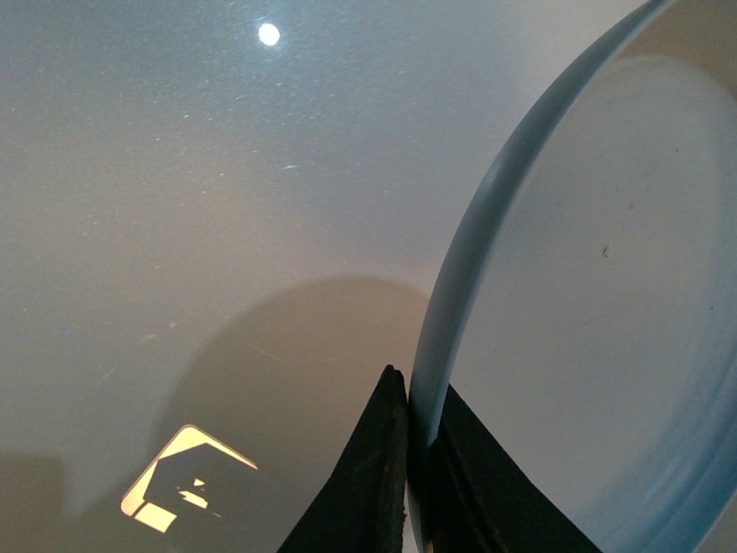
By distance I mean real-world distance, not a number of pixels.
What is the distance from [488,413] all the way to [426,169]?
199mm

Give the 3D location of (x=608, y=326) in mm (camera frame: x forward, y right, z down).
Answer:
(148, 78, 14)

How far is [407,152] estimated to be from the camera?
28.7 cm

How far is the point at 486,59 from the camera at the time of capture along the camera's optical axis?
0.312 m

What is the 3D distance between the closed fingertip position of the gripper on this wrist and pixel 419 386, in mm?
16

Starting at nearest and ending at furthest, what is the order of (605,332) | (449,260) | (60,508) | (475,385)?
(449,260) → (475,385) → (605,332) → (60,508)

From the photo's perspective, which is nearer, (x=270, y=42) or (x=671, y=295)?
(x=671, y=295)

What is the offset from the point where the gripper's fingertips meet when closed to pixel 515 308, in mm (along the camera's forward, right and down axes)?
(19, 30, -15)

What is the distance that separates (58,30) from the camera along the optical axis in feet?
0.681

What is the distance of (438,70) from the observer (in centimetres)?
29.5

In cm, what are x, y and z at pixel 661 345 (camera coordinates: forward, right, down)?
(17.1, 11.1, 2.3)

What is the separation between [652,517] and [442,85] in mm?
259

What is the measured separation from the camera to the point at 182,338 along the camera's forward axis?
0.235 metres

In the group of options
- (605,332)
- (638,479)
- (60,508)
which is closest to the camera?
(605,332)

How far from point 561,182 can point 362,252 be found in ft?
0.539

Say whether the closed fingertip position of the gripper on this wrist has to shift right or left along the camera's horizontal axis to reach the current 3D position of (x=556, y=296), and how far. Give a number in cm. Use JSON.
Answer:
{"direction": "right", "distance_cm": 4.4}

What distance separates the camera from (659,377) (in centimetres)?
17.7

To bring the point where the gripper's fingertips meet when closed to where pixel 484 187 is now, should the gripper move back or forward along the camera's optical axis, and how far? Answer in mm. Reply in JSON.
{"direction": "back", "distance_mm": 20}

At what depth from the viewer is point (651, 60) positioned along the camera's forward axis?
4.56 inches

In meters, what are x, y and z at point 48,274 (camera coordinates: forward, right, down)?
(0.212, -0.148, -0.004)

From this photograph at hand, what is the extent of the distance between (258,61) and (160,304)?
0.138 m

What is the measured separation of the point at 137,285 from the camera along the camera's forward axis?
0.227 metres

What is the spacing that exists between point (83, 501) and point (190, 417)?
2.43 inches

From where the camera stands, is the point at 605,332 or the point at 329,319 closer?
the point at 605,332

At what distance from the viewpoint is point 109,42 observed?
21.6cm

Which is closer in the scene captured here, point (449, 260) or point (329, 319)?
point (449, 260)

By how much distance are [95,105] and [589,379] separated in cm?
24.2
